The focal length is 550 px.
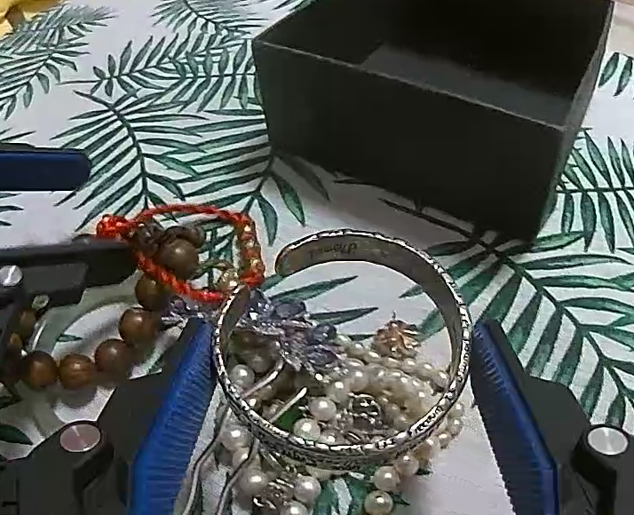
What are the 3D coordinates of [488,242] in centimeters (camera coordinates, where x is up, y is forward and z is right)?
(0.5, 20.5, 6.6)

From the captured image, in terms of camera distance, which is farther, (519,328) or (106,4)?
(106,4)

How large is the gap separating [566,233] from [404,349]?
0.286 feet

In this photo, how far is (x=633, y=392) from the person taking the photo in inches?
6.18

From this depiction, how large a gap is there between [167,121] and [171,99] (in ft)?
0.069

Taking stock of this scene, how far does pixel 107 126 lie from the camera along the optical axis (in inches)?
10.91

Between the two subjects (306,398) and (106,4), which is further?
(106,4)

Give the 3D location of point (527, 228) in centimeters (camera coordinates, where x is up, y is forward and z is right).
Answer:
(1.0, 19.6, 7.9)

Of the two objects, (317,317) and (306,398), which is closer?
(306,398)

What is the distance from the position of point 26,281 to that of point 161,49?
232mm

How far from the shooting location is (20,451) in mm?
162

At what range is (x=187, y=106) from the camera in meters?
0.282

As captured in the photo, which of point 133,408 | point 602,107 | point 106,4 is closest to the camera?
point 133,408

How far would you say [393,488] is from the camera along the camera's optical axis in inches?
5.75

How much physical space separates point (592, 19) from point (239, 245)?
0.204 m

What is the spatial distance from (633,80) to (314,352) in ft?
0.829

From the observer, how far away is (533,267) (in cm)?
19.6

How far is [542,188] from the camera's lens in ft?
0.588

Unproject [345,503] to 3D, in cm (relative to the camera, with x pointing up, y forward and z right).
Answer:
(-7.2, 14.8, 0.8)

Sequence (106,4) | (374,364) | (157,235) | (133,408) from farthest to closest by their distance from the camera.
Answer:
1. (106,4)
2. (157,235)
3. (374,364)
4. (133,408)

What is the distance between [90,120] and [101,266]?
0.484ft

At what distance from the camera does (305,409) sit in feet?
0.516

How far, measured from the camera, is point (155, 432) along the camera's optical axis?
3.23 inches
